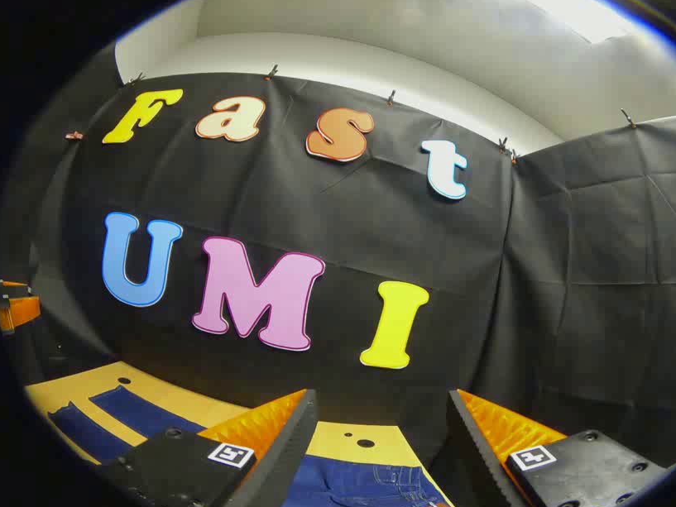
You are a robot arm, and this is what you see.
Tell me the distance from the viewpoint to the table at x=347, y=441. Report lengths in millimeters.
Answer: 590 mm
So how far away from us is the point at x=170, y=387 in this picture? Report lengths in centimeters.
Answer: 66.9 cm
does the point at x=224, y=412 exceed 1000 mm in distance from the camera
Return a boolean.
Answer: false
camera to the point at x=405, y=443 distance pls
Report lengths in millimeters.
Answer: 577 mm
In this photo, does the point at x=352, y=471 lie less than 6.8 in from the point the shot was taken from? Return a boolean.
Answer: false
